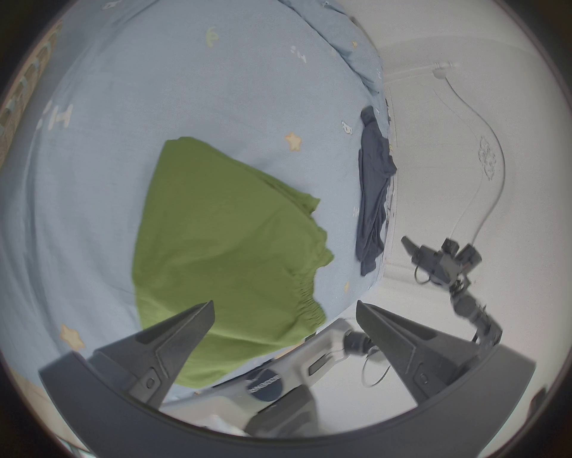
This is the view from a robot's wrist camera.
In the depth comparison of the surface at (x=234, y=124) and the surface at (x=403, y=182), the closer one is the surface at (x=234, y=124).
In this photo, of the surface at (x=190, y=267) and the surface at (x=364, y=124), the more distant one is the surface at (x=364, y=124).
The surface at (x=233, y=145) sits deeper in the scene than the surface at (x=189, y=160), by five centimetres.
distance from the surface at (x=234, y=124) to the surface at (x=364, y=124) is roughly fifty-one centimetres
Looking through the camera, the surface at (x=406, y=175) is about sixty-seven centimetres away.
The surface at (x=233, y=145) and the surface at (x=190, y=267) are sixteen centimetres apart.
